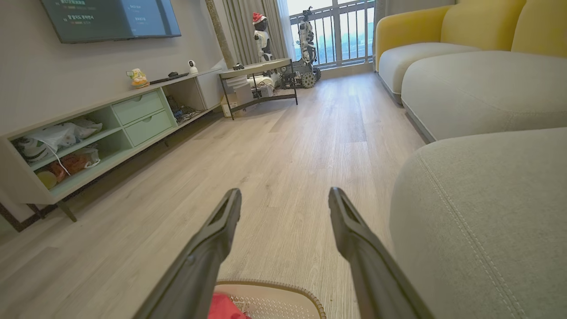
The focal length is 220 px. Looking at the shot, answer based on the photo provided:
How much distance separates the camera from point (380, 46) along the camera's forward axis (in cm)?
250.3

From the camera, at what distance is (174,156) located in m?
1.757

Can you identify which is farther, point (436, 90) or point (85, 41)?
point (85, 41)

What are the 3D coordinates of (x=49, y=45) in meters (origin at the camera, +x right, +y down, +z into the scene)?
(-1.509, -0.739, 1.348)

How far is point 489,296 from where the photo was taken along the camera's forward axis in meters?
0.209

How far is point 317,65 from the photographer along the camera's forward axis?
11.940 ft

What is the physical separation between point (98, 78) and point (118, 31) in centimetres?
43.8

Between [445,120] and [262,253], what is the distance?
828mm

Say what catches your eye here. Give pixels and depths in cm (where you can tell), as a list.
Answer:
- small metal table (260,68)
- television (110,17): 166.6 cm
- seat (483,208): 27.8 cm

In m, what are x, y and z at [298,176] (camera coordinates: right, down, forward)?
(0.077, 0.084, 1.116)

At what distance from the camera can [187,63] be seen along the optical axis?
2481mm

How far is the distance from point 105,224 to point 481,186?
143.6 cm

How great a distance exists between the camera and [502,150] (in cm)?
35.5

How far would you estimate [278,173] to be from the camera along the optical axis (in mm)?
1172

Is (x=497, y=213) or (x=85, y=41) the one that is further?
(x=85, y=41)

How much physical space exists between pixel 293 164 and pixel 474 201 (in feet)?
3.145

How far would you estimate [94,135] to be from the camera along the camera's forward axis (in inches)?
52.51

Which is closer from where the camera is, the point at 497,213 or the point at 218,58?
the point at 497,213
